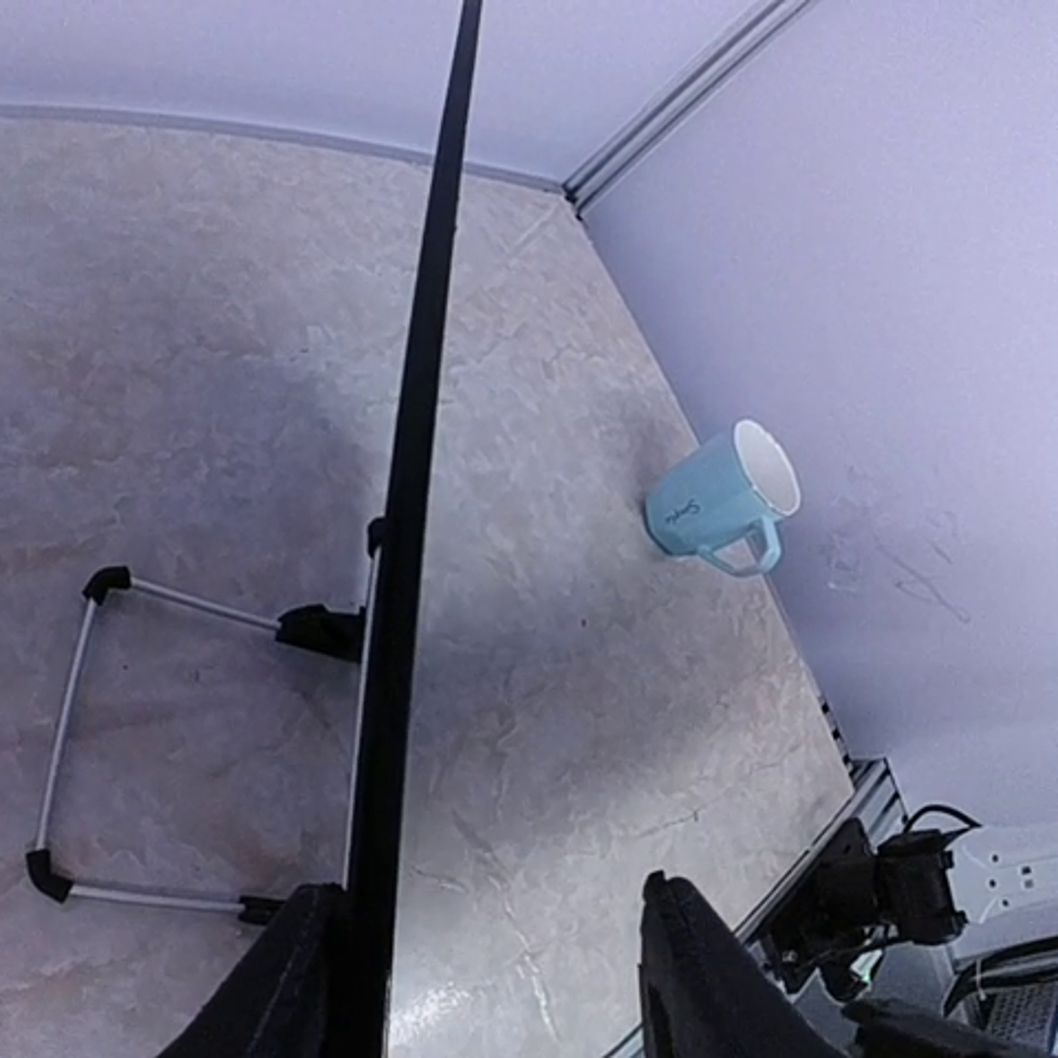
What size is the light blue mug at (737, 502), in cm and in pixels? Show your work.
True size ≈ 11.8 cm
Edge pixels: (685, 555), (786, 454)
Size in pixels = √((786 - 685)² + (555 - 454)²) = 143 px
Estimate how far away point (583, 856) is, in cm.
45.4
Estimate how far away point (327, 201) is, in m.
0.573
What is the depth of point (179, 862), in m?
0.315
